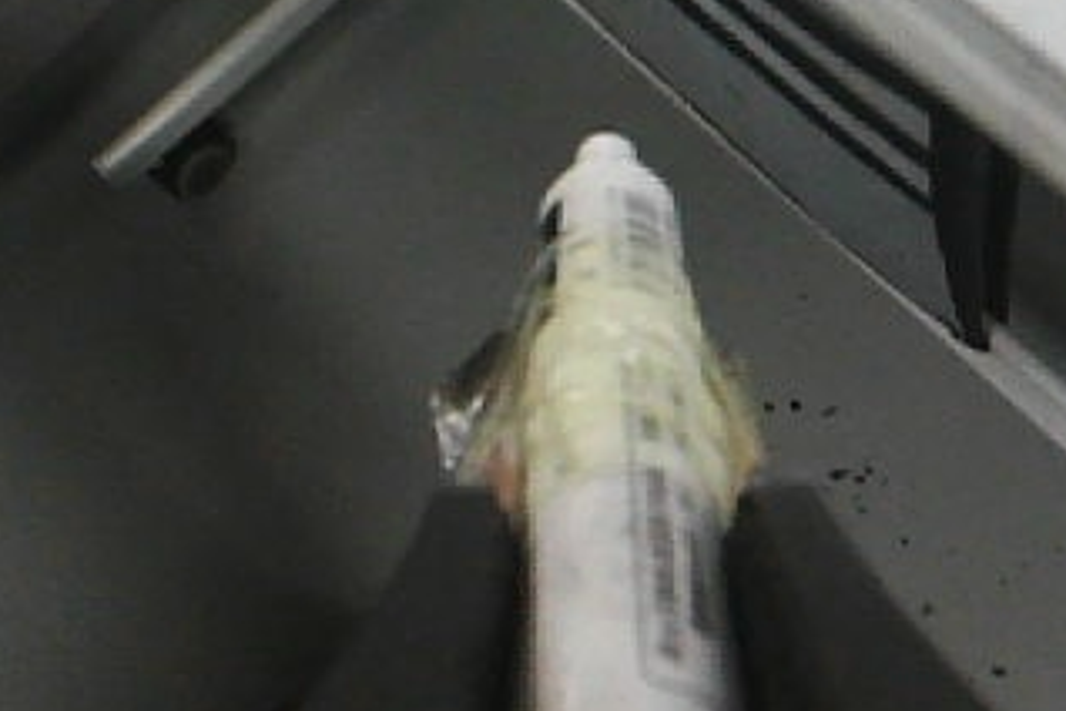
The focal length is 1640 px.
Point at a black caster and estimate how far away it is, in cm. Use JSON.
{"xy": [199, 159], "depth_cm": 124.7}
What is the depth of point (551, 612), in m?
0.097
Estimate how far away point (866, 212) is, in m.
0.586
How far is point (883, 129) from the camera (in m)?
0.479
